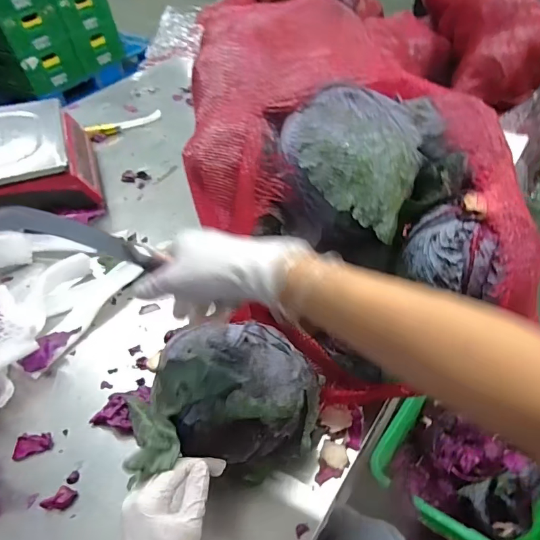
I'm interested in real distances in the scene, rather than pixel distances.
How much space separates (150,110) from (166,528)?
115.2cm

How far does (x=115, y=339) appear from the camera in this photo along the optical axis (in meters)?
0.64

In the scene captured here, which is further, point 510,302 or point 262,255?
point 510,302

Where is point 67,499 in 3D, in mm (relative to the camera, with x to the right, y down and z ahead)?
(-228, 262, 467)

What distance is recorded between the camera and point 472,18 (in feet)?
4.63

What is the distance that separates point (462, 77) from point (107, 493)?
158.3cm

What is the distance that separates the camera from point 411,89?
0.59 m

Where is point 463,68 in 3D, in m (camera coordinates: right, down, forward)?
(0.667, -0.681, 1.435)

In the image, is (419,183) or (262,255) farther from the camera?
(419,183)

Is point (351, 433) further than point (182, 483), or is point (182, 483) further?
point (351, 433)

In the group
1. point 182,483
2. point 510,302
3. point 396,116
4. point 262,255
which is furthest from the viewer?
point 396,116

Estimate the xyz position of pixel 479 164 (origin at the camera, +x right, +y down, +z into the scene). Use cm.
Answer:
(24.0, -11.9, 46.3)

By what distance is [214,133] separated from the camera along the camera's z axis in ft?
1.87

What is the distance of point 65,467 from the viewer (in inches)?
19.62

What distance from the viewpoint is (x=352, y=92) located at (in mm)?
490

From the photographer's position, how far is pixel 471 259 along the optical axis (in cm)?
42.1

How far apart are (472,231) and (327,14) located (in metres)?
0.48

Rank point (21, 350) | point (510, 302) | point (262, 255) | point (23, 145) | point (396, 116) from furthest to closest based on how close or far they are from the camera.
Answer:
1. point (23, 145)
2. point (21, 350)
3. point (396, 116)
4. point (510, 302)
5. point (262, 255)

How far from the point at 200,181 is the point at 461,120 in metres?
0.33

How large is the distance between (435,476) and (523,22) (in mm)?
1410

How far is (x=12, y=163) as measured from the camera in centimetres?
89.4

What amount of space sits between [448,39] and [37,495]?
5.809ft

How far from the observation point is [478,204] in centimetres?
43.1
